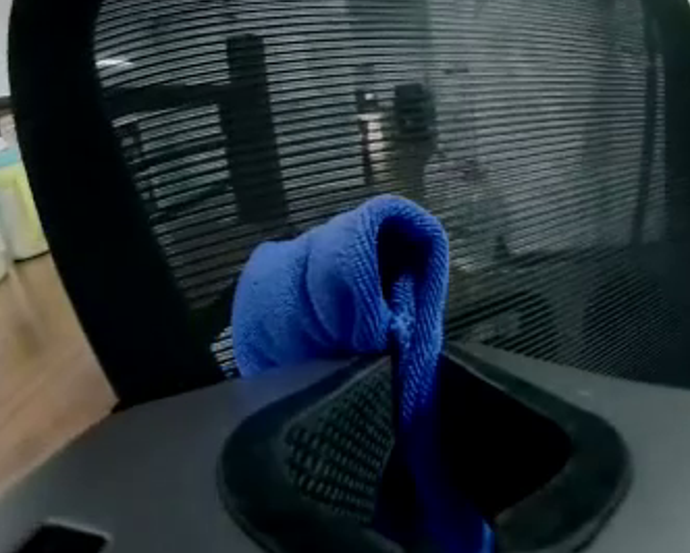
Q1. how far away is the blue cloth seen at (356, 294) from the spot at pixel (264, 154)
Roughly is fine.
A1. ~87 mm

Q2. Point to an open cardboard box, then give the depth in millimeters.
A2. no open cardboard box visible

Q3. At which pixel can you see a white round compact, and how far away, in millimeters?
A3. not visible

